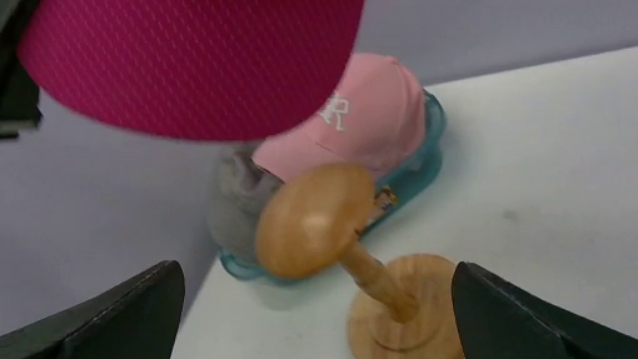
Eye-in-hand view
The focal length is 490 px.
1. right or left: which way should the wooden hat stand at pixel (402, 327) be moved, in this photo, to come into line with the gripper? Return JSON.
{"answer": "left"}
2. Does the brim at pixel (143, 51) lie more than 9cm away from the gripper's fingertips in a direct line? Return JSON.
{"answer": true}
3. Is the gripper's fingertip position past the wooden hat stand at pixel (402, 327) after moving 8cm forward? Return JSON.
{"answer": false}
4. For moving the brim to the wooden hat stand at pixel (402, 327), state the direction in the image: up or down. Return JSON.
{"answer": "down"}
